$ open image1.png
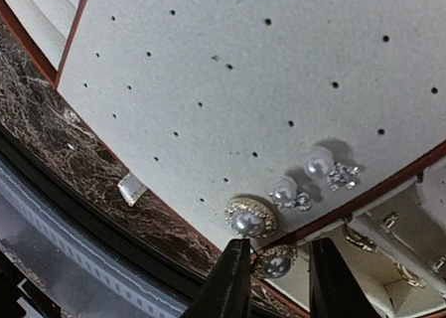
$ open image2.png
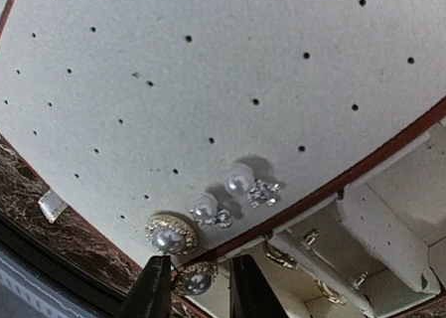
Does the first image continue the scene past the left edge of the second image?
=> yes
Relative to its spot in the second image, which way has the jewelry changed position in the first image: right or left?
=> right
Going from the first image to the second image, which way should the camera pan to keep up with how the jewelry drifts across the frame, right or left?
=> left
